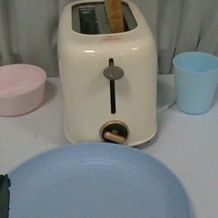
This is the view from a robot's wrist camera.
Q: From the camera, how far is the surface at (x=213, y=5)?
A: 0.602 meters.
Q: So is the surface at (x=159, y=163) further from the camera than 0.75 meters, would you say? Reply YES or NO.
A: NO.
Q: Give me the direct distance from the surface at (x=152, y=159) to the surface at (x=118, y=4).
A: 0.208 meters.
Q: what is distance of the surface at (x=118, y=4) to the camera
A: 0.482 meters.
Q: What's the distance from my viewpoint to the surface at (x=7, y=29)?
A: 0.643 meters.
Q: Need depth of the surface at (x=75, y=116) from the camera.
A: 0.489 meters.
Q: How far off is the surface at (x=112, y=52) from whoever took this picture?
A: 0.446 meters.
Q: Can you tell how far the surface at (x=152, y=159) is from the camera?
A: 0.465 meters.
